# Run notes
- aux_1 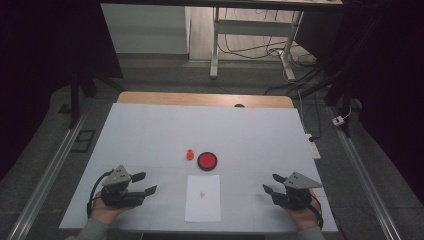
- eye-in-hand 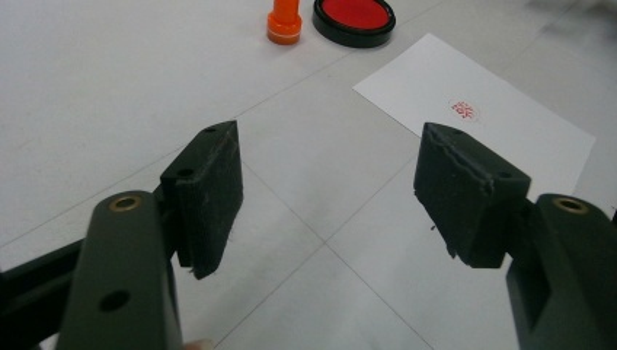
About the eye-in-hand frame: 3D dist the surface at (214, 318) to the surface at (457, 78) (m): 0.236
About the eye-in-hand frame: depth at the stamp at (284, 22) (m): 0.229
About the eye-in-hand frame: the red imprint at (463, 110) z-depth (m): 0.224
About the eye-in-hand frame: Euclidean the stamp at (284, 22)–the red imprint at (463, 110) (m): 0.143
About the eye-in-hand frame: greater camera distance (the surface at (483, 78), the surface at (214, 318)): surface at (483, 78)
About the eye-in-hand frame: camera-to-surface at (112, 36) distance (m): 0.216
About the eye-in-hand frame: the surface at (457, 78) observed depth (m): 0.245
